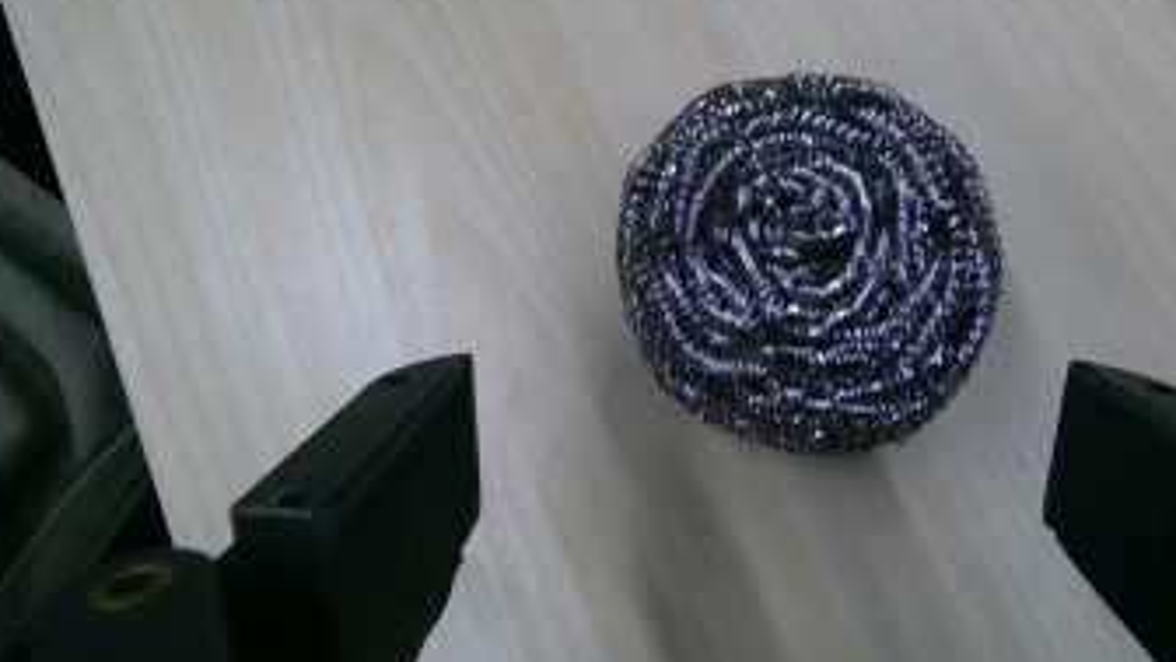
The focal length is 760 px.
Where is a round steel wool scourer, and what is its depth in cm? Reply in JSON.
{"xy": [810, 260], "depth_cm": 10.7}
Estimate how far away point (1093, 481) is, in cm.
8.8
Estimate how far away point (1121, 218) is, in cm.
14.7
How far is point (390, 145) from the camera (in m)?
0.153
